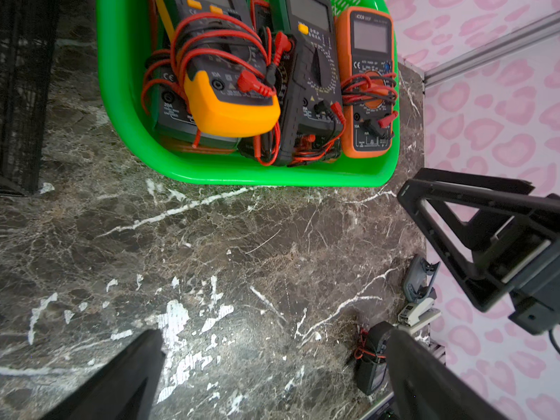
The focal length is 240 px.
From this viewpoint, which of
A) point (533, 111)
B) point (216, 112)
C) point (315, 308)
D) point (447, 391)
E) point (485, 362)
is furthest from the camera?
point (485, 362)

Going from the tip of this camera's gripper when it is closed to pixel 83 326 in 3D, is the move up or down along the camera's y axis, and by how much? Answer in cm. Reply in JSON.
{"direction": "down", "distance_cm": 5.5}

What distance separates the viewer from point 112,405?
0.207 feet

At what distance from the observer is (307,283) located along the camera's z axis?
38.8 centimetres

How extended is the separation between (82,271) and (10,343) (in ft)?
0.231

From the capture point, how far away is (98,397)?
0.059 metres

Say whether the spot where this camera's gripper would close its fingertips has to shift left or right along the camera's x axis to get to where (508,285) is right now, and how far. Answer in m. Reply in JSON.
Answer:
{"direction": "right", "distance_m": 0.121}

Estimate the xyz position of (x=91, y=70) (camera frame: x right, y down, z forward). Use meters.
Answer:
(-0.186, -0.129, 0.228)

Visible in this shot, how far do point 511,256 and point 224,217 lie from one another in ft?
0.870

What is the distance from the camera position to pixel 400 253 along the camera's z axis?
1.835 ft

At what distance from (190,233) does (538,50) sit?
2.635ft

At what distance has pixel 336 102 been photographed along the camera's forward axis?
266mm

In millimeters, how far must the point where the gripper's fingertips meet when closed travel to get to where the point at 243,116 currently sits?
133

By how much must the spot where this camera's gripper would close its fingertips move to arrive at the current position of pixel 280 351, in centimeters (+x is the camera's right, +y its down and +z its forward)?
(0.3, 15.1, 26.1)

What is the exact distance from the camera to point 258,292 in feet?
1.096

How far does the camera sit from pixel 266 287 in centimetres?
34.3

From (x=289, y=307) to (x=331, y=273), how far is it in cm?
10.1

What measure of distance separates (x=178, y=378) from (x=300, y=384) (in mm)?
200

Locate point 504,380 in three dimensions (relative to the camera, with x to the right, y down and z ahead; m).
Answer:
(0.559, 0.397, 0.599)

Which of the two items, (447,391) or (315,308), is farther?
(315,308)

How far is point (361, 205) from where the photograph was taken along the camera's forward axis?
472 mm

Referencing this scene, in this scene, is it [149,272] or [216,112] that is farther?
[149,272]

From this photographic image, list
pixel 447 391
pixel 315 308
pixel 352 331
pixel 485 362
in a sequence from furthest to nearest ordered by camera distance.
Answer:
pixel 485 362
pixel 352 331
pixel 315 308
pixel 447 391

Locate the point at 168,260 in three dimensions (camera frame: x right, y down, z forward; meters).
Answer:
(-0.128, 0.054, 0.266)

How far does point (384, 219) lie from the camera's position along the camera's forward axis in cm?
51.9

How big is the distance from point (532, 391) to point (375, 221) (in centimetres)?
54.0

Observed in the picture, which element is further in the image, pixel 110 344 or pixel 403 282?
pixel 403 282
